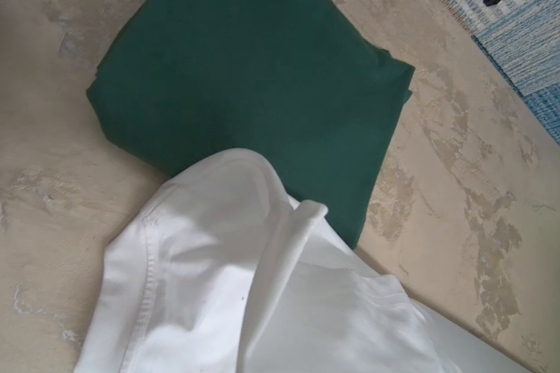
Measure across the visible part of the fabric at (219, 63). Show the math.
True size ≈ 24.7 cm
Edge pixels: (124, 26), (392, 132)
Apparent size = √((392 − 124)² + (132 − 26)²) = 288 px
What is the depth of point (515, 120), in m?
0.433
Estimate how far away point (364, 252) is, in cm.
30.3
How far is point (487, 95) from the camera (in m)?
0.408
